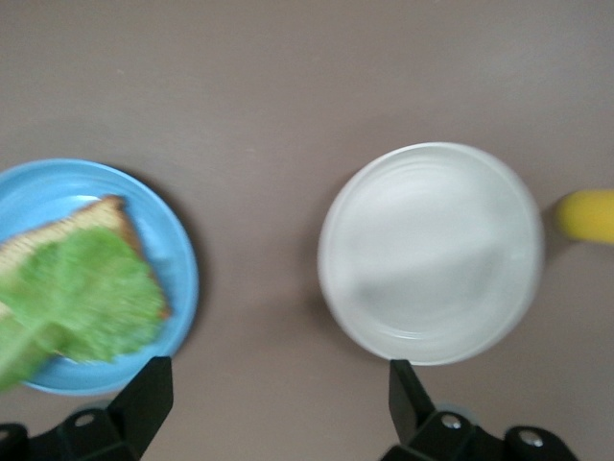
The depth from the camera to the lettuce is 0.29 metres.
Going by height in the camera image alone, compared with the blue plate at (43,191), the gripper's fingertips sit lower.
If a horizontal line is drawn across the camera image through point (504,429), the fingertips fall above it.
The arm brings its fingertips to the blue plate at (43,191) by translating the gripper 0.21 metres left, 0.08 metres up and 0.15 metres forward.
